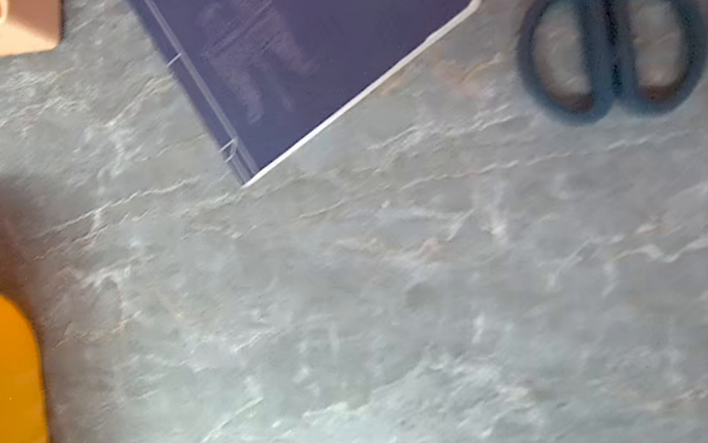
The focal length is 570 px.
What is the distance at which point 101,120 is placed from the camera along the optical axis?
0.284 m

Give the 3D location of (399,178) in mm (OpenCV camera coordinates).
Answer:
(18, -19, 269)

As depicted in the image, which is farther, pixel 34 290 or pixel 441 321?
pixel 34 290

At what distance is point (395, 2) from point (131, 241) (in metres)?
0.167

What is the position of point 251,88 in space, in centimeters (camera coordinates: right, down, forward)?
(-5.0, -5.9, 26.7)

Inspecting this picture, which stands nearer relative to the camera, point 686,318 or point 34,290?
point 686,318

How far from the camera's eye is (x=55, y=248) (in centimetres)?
28.6

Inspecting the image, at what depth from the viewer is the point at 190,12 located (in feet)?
0.886

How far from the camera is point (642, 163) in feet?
0.852

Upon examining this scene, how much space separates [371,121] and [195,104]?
0.085 metres

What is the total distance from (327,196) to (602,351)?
5.06 inches

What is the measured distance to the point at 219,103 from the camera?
269 mm

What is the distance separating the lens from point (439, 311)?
10.50 inches

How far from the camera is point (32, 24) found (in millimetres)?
258

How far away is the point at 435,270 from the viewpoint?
26.7 centimetres

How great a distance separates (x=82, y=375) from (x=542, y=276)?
0.227 m

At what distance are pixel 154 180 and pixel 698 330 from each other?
24.4cm

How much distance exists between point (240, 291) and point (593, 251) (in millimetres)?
155

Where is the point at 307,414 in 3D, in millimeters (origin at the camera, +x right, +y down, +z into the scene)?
(-24, 83, 272)

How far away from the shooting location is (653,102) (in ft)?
0.826
